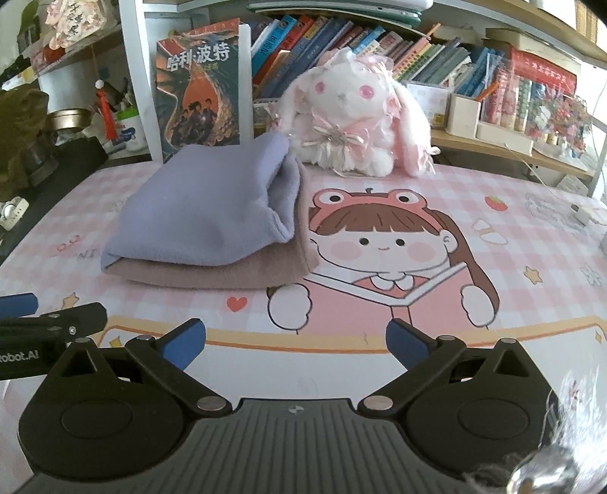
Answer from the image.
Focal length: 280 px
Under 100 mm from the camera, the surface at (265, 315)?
no
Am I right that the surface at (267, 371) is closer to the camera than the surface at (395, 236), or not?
yes
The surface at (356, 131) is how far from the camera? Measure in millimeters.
Looks like 332 mm.
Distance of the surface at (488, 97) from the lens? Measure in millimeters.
Estimated at 363 mm.
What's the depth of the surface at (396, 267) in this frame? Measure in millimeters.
240 mm, roughly.
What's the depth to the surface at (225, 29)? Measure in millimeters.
304 mm, roughly.
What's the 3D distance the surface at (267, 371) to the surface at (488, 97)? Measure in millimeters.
roughly 546 mm
